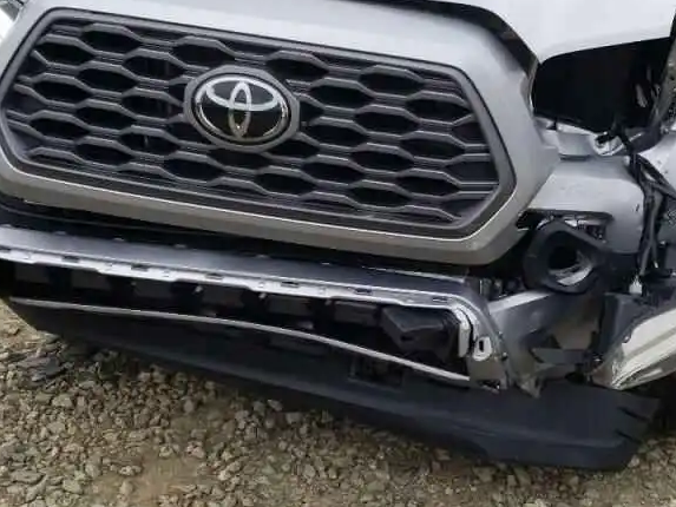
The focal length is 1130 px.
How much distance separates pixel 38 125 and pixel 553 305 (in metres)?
1.16

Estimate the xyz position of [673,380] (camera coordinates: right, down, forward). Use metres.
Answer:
(0.84, 0.32, 2.79)

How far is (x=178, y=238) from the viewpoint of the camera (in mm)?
2478

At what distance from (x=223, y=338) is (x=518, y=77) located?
3.06ft

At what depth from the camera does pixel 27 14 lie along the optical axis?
2461 mm

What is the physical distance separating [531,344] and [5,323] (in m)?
2.04

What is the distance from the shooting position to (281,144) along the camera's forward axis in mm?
2288

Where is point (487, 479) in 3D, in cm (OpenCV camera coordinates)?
(38, 58, 289)

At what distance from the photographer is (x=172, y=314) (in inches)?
97.3

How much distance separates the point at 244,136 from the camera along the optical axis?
2288mm

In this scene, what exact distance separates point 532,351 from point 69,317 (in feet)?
3.72

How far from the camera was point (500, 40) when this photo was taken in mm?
2251

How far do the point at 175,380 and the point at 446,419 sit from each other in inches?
41.4

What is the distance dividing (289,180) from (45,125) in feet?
1.83

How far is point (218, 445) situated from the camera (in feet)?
9.92

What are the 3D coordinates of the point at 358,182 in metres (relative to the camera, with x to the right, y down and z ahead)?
(0.04, -0.14, 2.26)

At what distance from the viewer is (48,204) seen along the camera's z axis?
8.25 feet

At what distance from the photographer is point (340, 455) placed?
298cm
